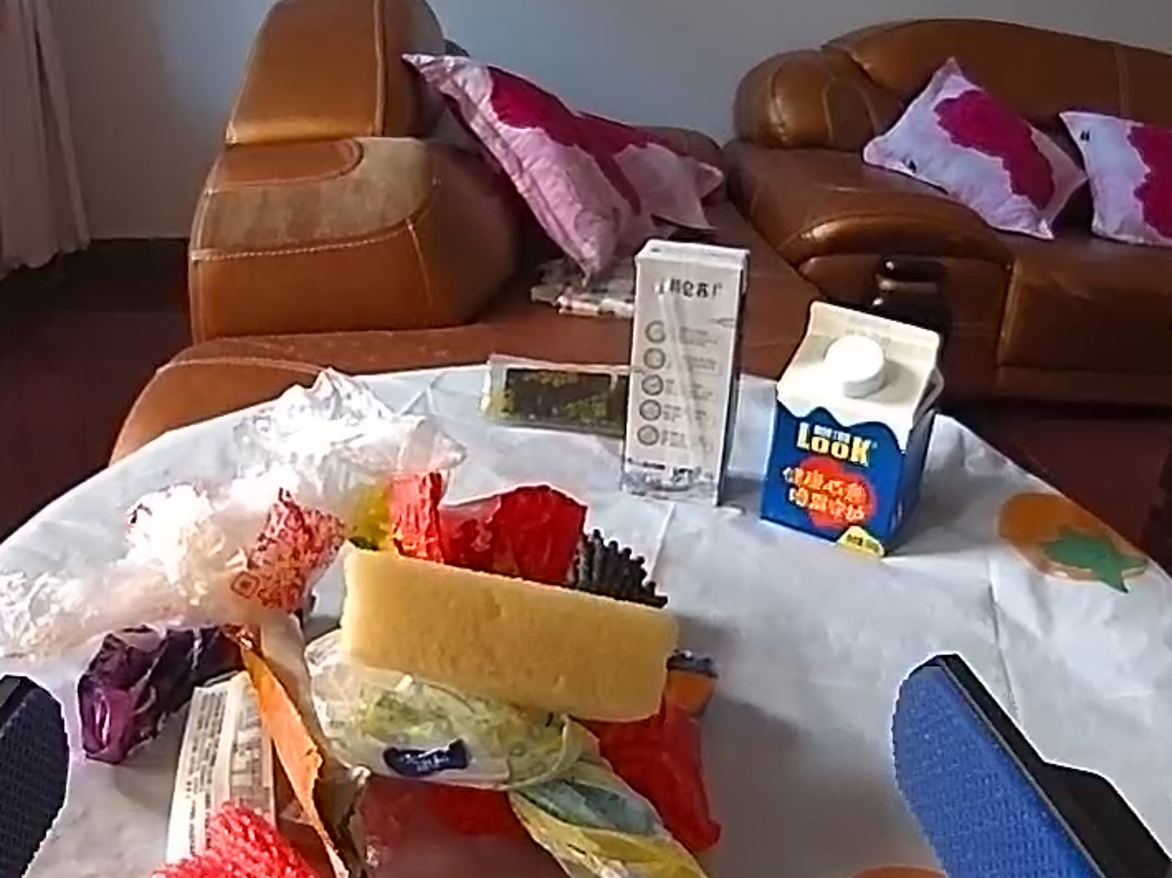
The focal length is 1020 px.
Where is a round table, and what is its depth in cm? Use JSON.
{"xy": [1063, 695], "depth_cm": 36.2}
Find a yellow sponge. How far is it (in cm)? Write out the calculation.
Location: (501, 629)
Opposite edges: (343, 601), (666, 675)
Apparent size = √((666 - 343)² + (675 - 601)²) = 331 px
Physical size ≈ 8.9 cm
Distance from the camera = focal length × physical size / apparent size = 1020 × 8.9 / 331 = 27.4 cm
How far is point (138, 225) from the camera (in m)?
2.885
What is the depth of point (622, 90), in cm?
276.6
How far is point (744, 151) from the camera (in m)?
2.559
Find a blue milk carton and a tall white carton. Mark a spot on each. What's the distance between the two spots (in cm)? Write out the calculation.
Blue milk carton: at (857, 430), depth ≈ 47.3 cm
Tall white carton: at (686, 372), depth ≈ 51.2 cm
Gap in the image plane ≈ 8.4 cm
Depth gap = 51.2 - 47.3 = 3.9 cm
Total distance = √(gap in the image plane² + depth gap²) = √(8.4² + 3.9²) = 9.3 cm
